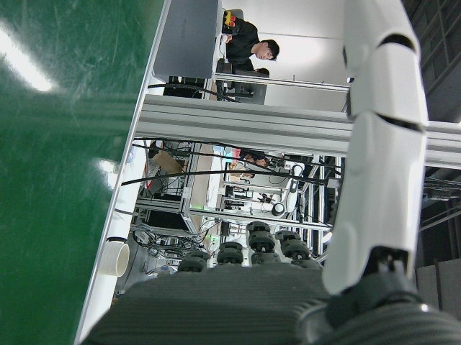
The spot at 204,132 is 5.1 centimeters above the table.
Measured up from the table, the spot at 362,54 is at 14.5 centimeters.
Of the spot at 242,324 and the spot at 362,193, the spot at 362,193 is higher.
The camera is 11.9 centimeters above the table.
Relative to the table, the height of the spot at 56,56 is 0.0 centimeters.
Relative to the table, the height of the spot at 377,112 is 14.7 centimeters.
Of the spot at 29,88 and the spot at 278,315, the spot at 278,315 is higher.
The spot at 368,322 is 14.3 centimeters above the table.
